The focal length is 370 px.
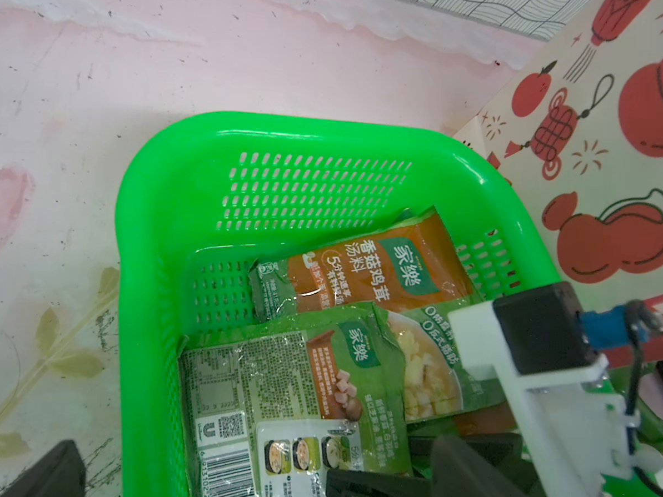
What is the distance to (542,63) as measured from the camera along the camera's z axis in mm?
341

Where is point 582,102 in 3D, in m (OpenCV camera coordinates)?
(0.166, -0.094, 0.295)

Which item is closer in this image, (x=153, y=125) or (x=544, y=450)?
(x=544, y=450)

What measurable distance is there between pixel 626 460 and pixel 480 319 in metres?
0.068

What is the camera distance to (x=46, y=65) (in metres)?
0.260

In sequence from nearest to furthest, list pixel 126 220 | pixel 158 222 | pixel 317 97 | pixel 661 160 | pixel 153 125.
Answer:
pixel 126 220, pixel 158 222, pixel 661 160, pixel 153 125, pixel 317 97

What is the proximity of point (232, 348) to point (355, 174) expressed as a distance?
0.450ft

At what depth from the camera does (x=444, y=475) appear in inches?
3.87

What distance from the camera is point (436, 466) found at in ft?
0.335

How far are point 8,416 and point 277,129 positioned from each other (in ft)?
0.700

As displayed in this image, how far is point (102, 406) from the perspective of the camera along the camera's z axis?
20.0cm

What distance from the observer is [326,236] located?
309mm

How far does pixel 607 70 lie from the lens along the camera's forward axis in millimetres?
283

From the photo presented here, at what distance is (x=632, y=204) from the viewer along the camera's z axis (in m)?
0.252

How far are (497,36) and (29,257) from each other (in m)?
0.668

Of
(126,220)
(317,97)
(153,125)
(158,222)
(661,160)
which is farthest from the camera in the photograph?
(317,97)

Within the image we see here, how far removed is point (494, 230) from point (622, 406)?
133 millimetres

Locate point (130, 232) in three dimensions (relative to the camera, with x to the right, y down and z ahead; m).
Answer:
(-0.089, -0.007, 0.151)

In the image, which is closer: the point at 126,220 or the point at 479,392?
the point at 126,220

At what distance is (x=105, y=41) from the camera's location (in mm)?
295

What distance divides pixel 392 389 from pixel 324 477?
0.064 m

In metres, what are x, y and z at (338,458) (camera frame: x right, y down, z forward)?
(0.002, 0.115, 0.224)

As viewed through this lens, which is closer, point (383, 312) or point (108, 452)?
point (108, 452)
